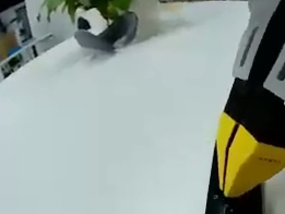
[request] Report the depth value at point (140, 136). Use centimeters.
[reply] 24.1 cm or so.
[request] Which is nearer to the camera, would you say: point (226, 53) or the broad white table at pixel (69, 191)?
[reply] the broad white table at pixel (69, 191)
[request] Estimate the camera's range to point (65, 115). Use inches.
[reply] Approximately 13.6 in.
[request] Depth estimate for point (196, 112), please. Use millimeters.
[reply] About 250 mm.
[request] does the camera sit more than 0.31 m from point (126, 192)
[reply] Nope.
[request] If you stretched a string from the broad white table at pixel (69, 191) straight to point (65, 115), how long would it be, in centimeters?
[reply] My estimate is 16.3 cm.
